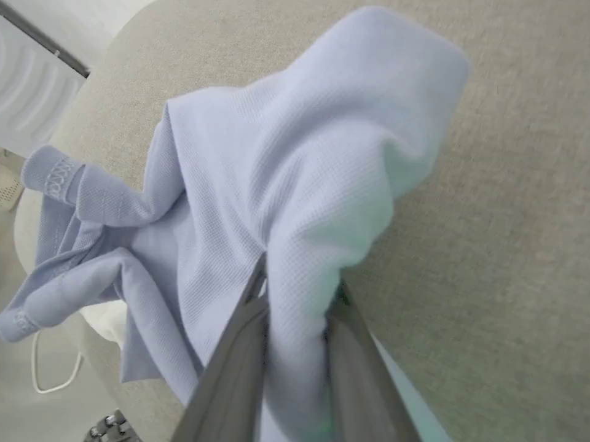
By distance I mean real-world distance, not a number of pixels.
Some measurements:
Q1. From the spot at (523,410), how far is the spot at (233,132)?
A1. 5.9 in

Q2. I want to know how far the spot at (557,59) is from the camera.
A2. 6.0 in

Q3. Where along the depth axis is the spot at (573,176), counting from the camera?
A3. 5.1 in

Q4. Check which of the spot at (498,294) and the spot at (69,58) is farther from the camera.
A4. the spot at (69,58)

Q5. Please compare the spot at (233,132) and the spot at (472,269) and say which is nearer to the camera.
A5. the spot at (233,132)

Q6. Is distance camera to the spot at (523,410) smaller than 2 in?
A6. no

